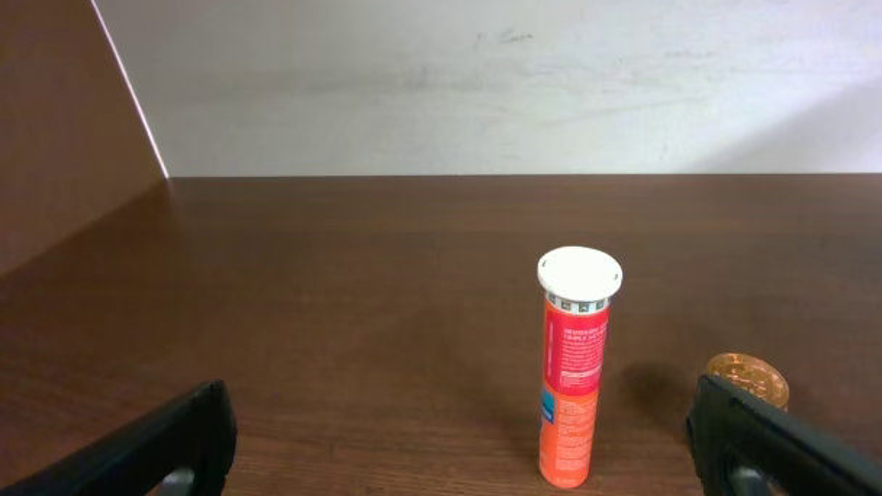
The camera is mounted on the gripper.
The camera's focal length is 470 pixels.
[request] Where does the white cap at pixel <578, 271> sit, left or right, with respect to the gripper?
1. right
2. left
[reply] 1. right
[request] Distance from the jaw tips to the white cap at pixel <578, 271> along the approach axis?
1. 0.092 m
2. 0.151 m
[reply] 1. 0.092 m
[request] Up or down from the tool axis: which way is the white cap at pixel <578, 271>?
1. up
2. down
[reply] 2. down
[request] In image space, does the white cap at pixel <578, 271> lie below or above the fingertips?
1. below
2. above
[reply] 2. above
